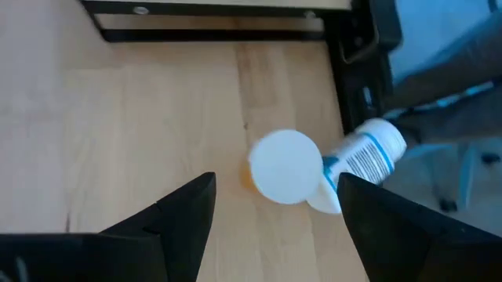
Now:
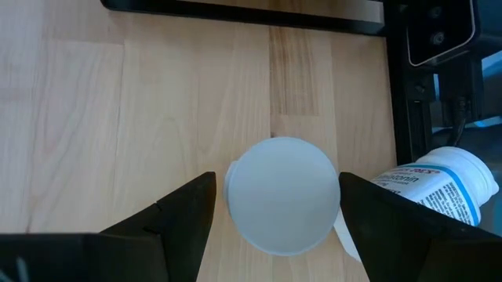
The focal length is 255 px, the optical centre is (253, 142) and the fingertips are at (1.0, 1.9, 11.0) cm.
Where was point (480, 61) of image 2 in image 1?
[387, 56]
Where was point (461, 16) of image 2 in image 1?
[369, 25]
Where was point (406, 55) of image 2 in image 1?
[341, 54]
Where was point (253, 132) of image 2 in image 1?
[231, 125]
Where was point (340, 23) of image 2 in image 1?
[290, 33]
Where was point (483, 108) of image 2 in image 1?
[394, 88]
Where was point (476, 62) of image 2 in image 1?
[384, 57]
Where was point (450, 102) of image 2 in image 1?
[373, 86]
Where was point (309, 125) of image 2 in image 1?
[274, 114]
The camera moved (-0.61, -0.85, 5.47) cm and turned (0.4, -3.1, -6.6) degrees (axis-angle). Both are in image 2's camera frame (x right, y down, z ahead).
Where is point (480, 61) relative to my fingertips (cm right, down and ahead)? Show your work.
In image 1: (387, 56)
Lens distortion: small
With the camera's turn undone = (387, 56) rotated by (-0.4, 3.1, 6.6) degrees = (414, 73)
Disparity in x = 414 - 480 = -66 px
Pixels from centre = 414 - 253 = 161 px
Depth = (focal length × move right - pixels from centre × move ahead) / disparity = (255 × (-0.61) - 161 × 5.47) / (-66) = (-155.55 - 880.67) / (-66) = -1036.22 / (-66) = 15.7 cm
Right of the camera ≈ 14.2 cm
Down from the camera ≈ -5.1 cm
Offset = (right, down, depth) - fingertips = (14.2, -5.1, 15.7) - (1.0, 1.9, 11.0) = (13.2, -7.0, 4.7) cm
If I closed now, would that point be between the fingertips? no
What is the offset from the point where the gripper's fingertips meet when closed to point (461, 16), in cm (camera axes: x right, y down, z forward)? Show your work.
In image 1: (369, 25)
Lens distortion: small
With the camera's turn undone = (369, 25) rotated by (-0.4, 3.1, 6.6) degrees = (399, 39)
Disparity in x = 399 - 461 = -62 px
Pixels from centre = 399 - 253 = 146 px
Depth = (focal length × move right - pixels from centre × move ahead) / disparity = (255 × (-0.61) - 146 × 5.47) / (-62) = (-155.55 - 798.62) / (-62) = -954.17 / (-62) = 15.4 cm
Right of the camera ≈ 12.8 cm
Down from the camera ≈ -7.8 cm
Offset = (right, down, depth) - fingertips = (12.8, -7.8, 15.4) - (1.0, 1.9, 11.0) = (11.8, -9.7, 4.4) cm
If I closed now, would that point be between the fingertips? no
